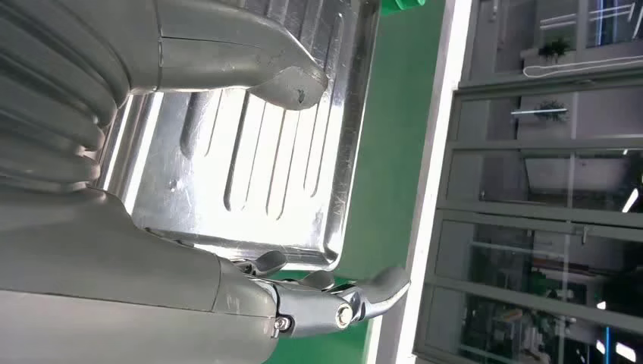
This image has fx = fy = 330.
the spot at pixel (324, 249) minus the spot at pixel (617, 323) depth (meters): -1.826
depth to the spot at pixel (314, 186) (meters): 0.318
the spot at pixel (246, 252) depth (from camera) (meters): 0.252
